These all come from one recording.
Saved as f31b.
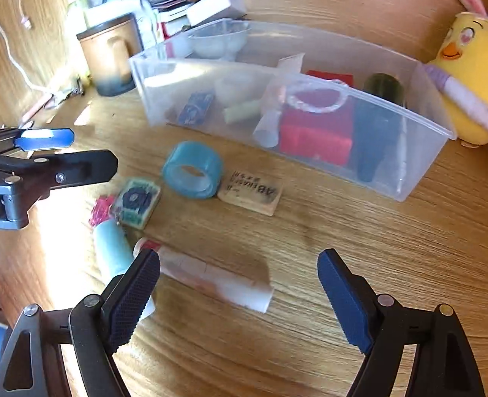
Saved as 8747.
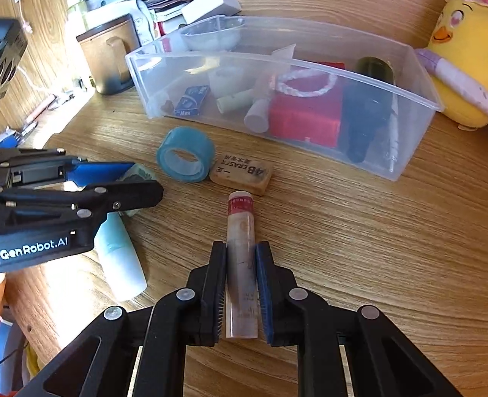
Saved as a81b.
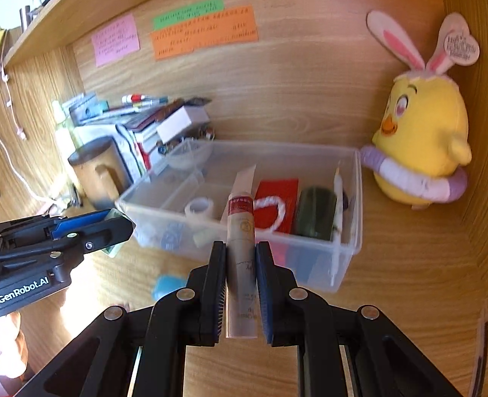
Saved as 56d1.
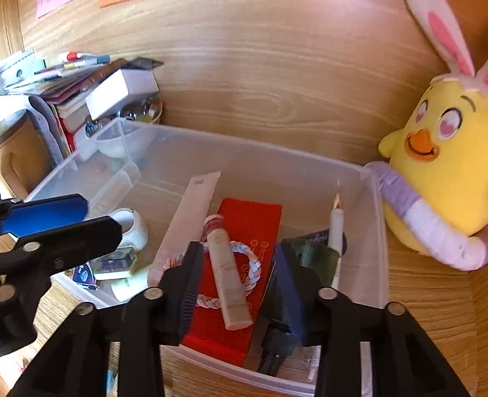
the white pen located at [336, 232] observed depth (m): 0.171
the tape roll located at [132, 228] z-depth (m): 0.181
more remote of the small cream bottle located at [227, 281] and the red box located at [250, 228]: red box
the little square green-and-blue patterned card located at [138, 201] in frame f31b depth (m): 0.152
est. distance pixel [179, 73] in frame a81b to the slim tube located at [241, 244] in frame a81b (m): 0.398
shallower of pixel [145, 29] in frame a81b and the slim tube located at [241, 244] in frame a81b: slim tube located at [241, 244] in frame a81b
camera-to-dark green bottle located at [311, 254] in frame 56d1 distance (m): 0.136
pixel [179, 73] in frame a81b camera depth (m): 0.392
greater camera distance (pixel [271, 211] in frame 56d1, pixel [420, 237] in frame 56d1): pixel [271, 211] in frame 56d1
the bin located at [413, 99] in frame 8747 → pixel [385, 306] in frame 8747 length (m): 0.118
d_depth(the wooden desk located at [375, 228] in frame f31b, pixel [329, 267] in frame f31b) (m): 0.049
